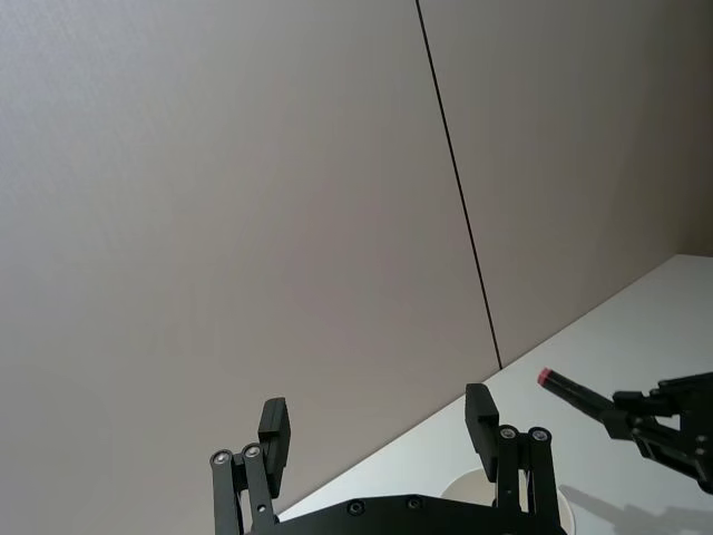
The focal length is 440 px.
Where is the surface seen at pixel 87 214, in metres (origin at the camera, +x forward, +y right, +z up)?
(0.360, -0.224, 0.038)

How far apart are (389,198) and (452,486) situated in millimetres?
290

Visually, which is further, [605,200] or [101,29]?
[605,200]

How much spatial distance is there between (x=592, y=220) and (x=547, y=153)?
0.441ft

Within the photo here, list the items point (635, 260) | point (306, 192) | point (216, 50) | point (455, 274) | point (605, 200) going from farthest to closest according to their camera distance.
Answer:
point (635, 260) → point (605, 200) → point (455, 274) → point (306, 192) → point (216, 50)

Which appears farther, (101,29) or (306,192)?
(306,192)

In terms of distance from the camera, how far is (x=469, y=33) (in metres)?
0.50

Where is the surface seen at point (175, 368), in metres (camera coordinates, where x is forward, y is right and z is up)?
(0.406, -0.170, -0.100)

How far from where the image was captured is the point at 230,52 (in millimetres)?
392

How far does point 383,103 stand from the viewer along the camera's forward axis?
18.27 inches

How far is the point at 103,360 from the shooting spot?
0.38 m

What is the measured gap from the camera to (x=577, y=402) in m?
0.30

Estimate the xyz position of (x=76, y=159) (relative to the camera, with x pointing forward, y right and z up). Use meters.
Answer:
(0.352, -0.228, 0.082)

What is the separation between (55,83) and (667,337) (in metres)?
0.71

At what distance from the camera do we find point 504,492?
0.14 meters

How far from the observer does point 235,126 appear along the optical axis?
40.2 centimetres

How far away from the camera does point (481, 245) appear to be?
548mm

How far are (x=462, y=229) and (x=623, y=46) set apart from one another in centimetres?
36.8

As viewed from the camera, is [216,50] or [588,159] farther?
[588,159]

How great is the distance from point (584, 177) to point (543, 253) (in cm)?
12.6

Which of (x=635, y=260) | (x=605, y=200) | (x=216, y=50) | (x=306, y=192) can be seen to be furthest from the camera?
(x=635, y=260)

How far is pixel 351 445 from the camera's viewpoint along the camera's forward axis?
0.50 metres

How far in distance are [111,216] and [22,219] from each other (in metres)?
0.06
